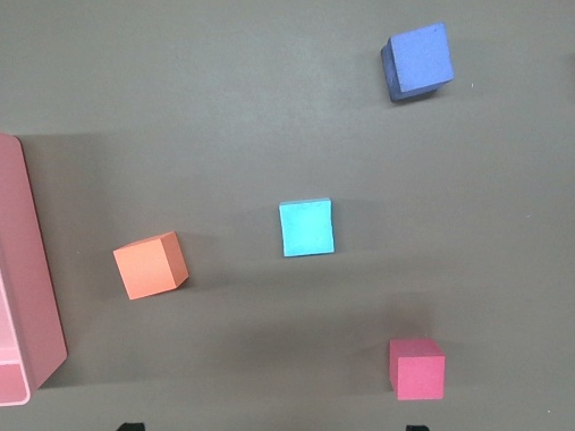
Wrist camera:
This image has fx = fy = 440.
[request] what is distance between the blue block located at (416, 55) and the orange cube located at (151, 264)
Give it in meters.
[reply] Around 0.376 m
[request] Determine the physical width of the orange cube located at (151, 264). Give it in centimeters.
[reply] Around 7.8 cm
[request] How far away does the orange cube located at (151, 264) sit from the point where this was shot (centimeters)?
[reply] Around 51.5 cm
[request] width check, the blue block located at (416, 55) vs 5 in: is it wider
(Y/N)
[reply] N
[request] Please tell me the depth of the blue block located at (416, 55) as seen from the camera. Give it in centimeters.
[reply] Around 46.5 cm
